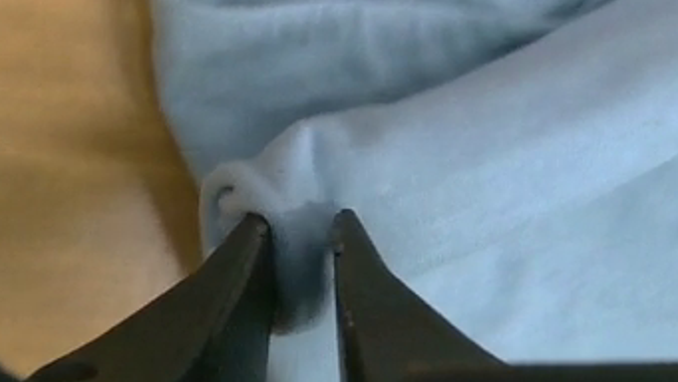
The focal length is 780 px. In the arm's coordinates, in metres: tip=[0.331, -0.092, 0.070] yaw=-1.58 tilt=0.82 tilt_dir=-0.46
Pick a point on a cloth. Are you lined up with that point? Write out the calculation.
Cloth: pixel (609, 84)
Where the gripper would land, going straight down: (300, 227)
Gap right in the picture ≈ 0.087 m
Gap up in the picture ≈ 0.023 m
Picture right, in the arm's axes = (cos(yaw), sin(yaw)) = (cos(-1.58), sin(-1.58)) = (-0.009, -1.000)
Picture up, in the arm's axes = (-sin(yaw), cos(yaw)) = (1.000, -0.009)
Move = gap right × picture right + gap up × picture up = 0.087 × (-0.009, -1.000) + 0.023 × (1.000, -0.009) = (0.022, -0.087) m
Goal = tip + move = (0.331, -0.092) + (0.022, -0.087) = (0.353, -0.179) m
Length of the move = √(0.022² + (-0.087)²) = 0.090 m
Lined up (within 0.02 m)? 0.090 ≥ 0.02, so no
